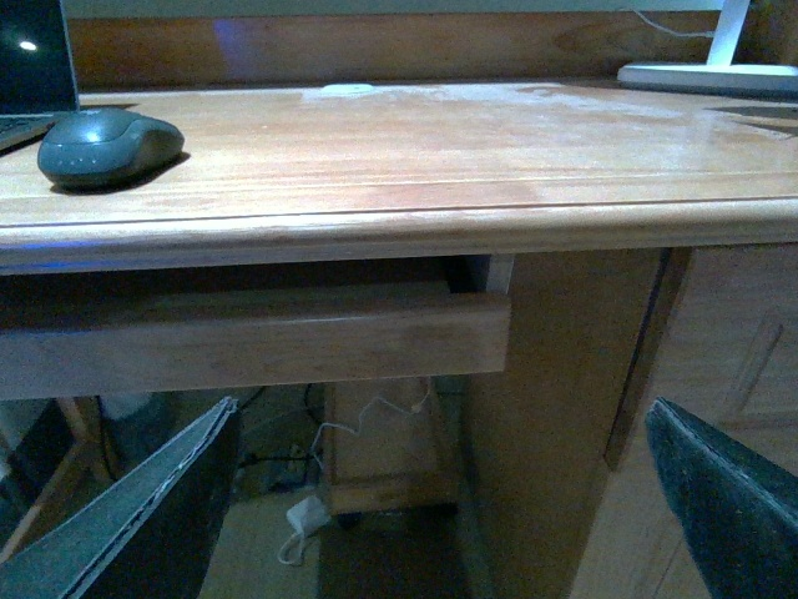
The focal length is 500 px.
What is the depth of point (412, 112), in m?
0.491
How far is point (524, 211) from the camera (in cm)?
25.2
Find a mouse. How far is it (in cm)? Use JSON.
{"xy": [107, 146], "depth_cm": 27.5}
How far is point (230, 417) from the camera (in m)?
0.093
